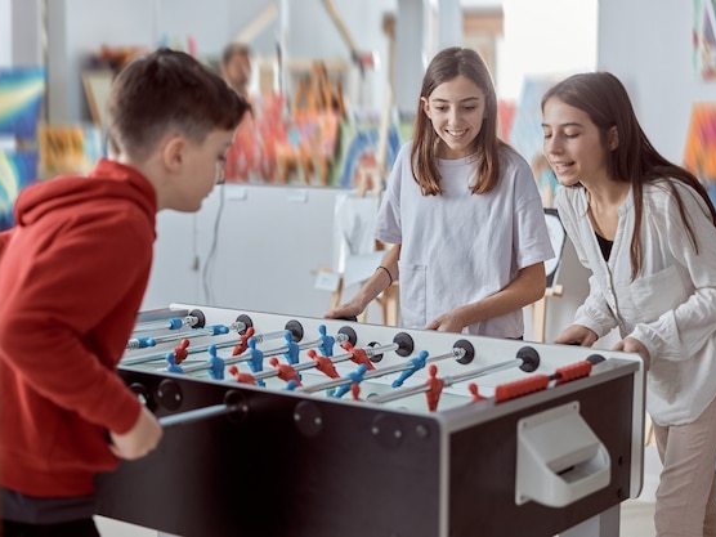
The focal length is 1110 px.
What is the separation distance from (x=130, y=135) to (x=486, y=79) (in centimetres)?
129

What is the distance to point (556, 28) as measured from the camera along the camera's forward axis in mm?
4286

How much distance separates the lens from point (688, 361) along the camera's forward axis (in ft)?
7.76

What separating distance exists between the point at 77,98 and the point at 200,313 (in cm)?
396

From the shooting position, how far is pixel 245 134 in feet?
18.4

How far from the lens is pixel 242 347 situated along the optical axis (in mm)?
2360

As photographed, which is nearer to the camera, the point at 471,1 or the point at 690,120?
the point at 690,120

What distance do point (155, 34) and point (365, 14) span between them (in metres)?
1.45

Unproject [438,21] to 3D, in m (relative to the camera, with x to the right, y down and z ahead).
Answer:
(0.36, -1.10, 4.95)

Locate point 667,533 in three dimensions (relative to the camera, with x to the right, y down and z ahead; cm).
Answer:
(66, 56, 236)

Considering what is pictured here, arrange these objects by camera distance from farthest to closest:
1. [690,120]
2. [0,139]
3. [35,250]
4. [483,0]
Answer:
[0,139] → [483,0] → [690,120] → [35,250]

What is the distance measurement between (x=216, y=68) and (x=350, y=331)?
3.70m

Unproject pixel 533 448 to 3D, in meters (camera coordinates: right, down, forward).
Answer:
(0.27, 0.28, 1.70)

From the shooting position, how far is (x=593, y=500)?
1.89 meters

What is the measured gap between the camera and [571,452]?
175cm

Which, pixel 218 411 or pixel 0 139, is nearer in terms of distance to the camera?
pixel 218 411

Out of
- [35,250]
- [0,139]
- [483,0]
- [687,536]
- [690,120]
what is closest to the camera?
[35,250]

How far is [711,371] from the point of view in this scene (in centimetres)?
235

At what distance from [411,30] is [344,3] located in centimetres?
49

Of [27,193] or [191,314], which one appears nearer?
[27,193]

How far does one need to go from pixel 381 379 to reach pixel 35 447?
100 centimetres

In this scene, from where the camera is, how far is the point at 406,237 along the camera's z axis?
274 cm

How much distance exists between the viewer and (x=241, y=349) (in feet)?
7.72
